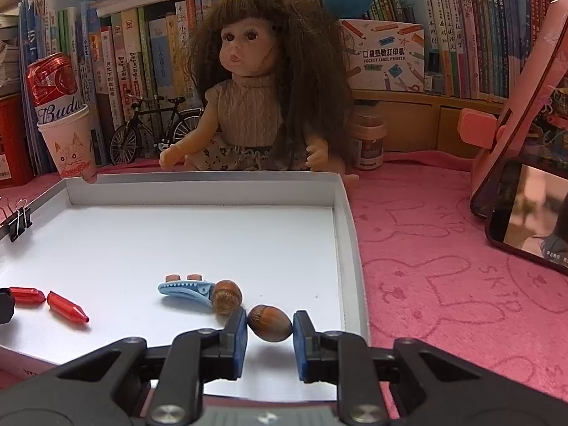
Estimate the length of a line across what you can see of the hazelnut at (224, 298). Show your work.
True size: about 1.8 cm
Endpoints: (212, 298), (242, 298)
Apparent size = 242 - 212 = 30 px
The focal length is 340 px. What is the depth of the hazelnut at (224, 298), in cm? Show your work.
Distance = focal length * true size / apparent size = 340 * 1.8 / 30 = 20.4 cm
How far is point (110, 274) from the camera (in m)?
0.24
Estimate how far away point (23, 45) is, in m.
0.36
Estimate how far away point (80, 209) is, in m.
0.34
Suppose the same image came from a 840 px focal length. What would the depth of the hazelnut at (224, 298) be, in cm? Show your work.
Distance = focal length * true size / apparent size = 840 * 1.8 / 30 = 50.4 cm
